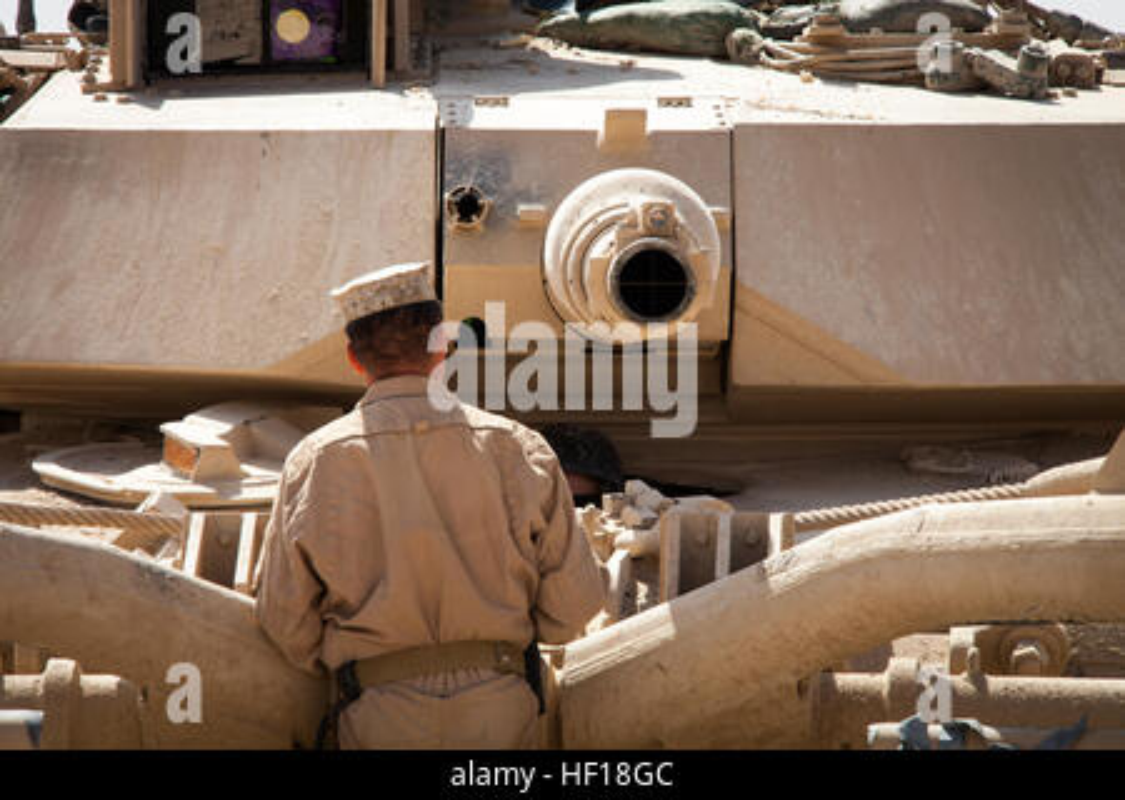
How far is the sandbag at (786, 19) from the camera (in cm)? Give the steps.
Endpoints: (761, 32), (818, 4)
Physical span: about 25.9 cm
Span in the image = sqrt((818 - 761)^2 + (32 - 4)^2) = 64 px
Focal length: about 4200 px
Distance = focal length * physical span / span in the image = 4200 * 25.9 / 64 = 1699.7 cm
